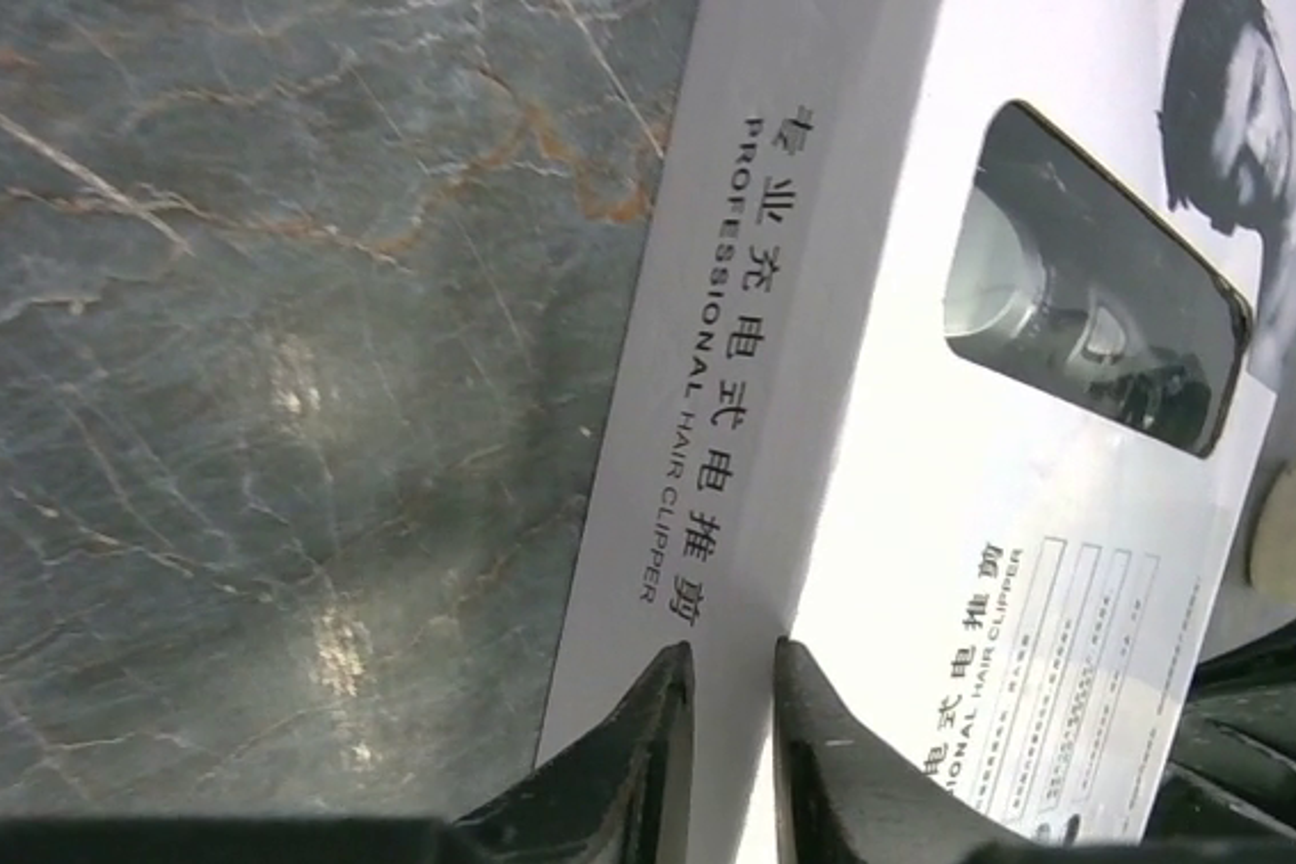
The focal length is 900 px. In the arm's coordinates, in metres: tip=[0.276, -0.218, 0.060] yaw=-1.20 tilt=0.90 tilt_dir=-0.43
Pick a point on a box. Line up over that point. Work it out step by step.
Box: at (984, 252)
Where the gripper would land: (596, 602)
Error right in the picture: about 0.059 m
Error up in the picture: about 0.065 m
Picture right, in the arm's axes = (cos(yaw), sin(yaw)) = (cos(-1.20), sin(-1.20)) = (0.362, -0.932)
Picture up, in the arm's axes = (-sin(yaw), cos(yaw)) = (0.932, 0.362)
Move = error right * picture right + error up * picture up = 0.059 * (0.362, -0.932) + 0.065 * (0.932, 0.362) = (0.082, -0.031) m
Goal = tip + move = (0.276, -0.218) + (0.082, -0.031) = (0.358, -0.249) m
Distance to move = sqrt(0.082^2 + (-0.031)^2) = 0.088 m
Already lined up (within 0.02 m)? 0.088 >= 0.02, so no
